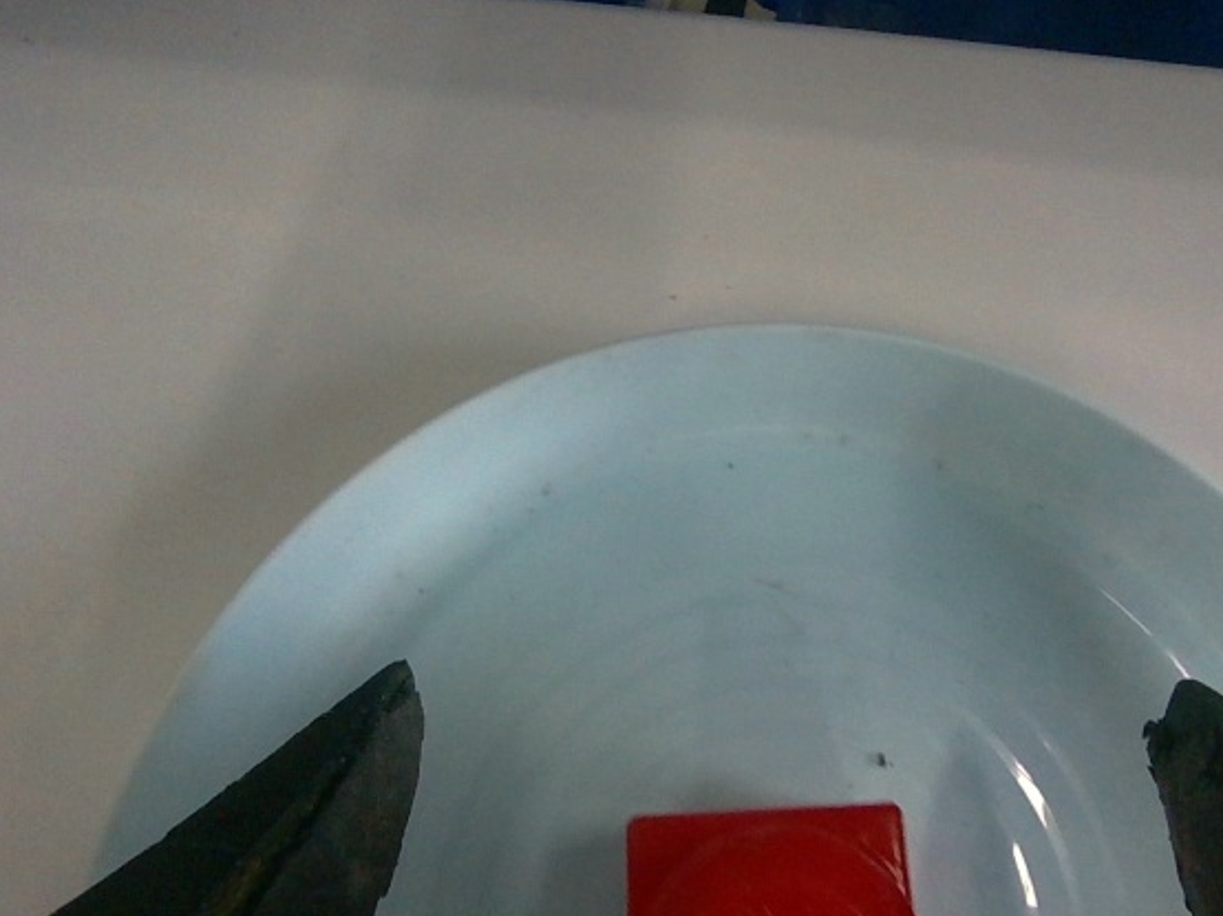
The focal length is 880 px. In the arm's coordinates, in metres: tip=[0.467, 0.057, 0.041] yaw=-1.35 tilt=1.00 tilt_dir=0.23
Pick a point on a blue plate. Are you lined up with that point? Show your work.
Blue plate: at (758, 524)
Going straight down, the gripper lands at: (772, 754)
Error right in the picture ≈ -0.003 m
Error up in the picture ≈ 0.037 m
Picture right, in the arm's axes = (cos(yaw), sin(yaw)) = (cos(-1.35), sin(-1.35)) = (0.219, -0.976)
Picture up, in the arm's axes = (-sin(yaw), cos(yaw)) = (0.976, 0.219)
Move = error right × picture right + error up × picture up = -0.003 × (0.219, -0.976) + 0.037 × (0.976, 0.219) = (0.035, 0.011) m
Goal = tip + move = (0.467, 0.057) + (0.035, 0.011) = (0.502, 0.068) m
Length of the move = √(0.035² + 0.011²) = 0.037 m
Lined up (within 0.02 m)? 0.037 ≥ 0.02, so no
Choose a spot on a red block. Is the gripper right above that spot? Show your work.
Red block: at (778, 906)
Going straight down, the gripper lands at: (772, 754)
Error right in the picture ≈ -0.003 m
Error up in the picture ≈ -0.023 m
Picture right, in the arm's axes = (cos(yaw), sin(yaw)) = (cos(-1.35), sin(-1.35)) = (0.219, -0.976)
Picture up, in the arm's axes = (-sin(yaw), cos(yaw)) = (0.976, 0.219)
Move = error right × picture right + error up × picture up = -0.003 × (0.219, -0.976) + (-0.023) × (0.976, 0.219) = (-0.023, -0.002) m
Goal = tip + move = (0.467, 0.057) + (-0.023, -0.002) = (0.444, 0.055) m
Length of the move = √((-0.023)² + (-0.002)²) = 0.023 m
Lined up (within 0.02 m)? 0.023 ≥ 0.02, so no
